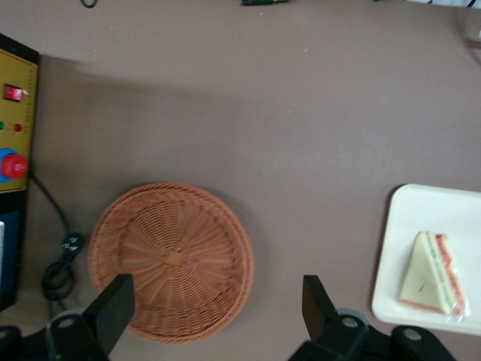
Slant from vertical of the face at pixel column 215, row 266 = 87°
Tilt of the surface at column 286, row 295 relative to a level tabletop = 0°
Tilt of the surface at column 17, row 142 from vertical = 4°
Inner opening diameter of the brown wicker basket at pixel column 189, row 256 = 271 mm
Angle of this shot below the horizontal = 85°
